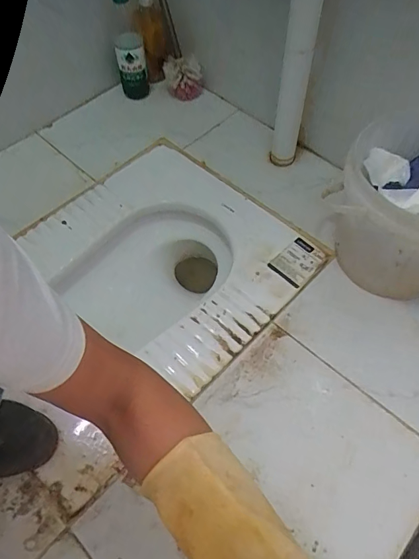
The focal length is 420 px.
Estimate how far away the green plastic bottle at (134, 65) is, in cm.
102.0
